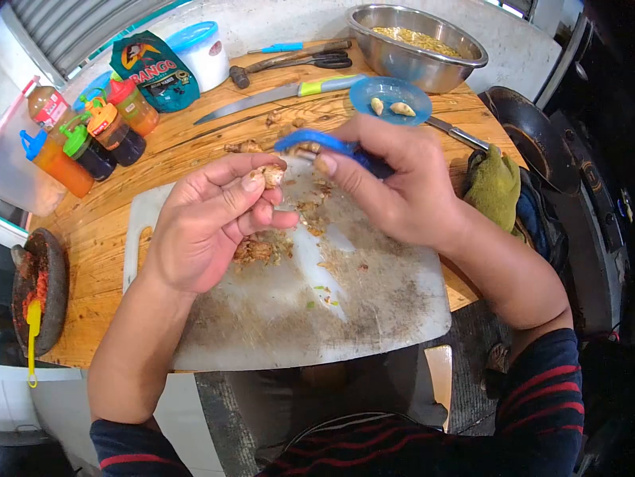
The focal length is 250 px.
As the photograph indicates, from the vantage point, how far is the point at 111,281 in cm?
25.3

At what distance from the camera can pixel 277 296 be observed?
242mm

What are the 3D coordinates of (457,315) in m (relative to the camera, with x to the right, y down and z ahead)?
(0.699, 0.369, 1.023)

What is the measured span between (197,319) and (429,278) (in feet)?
0.845

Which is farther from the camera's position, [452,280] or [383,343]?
[452,280]

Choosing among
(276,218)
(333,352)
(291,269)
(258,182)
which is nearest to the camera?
(258,182)

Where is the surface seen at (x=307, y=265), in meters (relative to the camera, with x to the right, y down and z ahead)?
(-0.010, 0.028, 0.252)

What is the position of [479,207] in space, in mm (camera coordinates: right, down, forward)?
(200, -38, 251)

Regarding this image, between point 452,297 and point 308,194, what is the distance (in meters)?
0.209

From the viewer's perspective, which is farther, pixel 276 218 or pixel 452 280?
pixel 452 280

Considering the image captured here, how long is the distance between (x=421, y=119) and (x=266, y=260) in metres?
0.299

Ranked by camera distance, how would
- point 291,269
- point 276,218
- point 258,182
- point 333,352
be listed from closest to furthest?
1. point 258,182
2. point 276,218
3. point 333,352
4. point 291,269

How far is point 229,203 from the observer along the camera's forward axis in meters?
0.155

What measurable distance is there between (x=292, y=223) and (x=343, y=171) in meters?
0.055

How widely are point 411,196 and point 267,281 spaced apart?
0.166 m

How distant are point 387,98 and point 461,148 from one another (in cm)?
14.3

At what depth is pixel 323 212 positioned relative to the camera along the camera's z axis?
271mm

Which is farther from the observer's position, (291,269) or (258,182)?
(291,269)

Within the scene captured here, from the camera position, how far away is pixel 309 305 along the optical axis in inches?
9.43

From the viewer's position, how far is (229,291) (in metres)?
0.245

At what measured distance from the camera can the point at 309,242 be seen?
262 millimetres

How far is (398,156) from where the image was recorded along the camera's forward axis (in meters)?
0.139

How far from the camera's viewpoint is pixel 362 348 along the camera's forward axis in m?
0.223
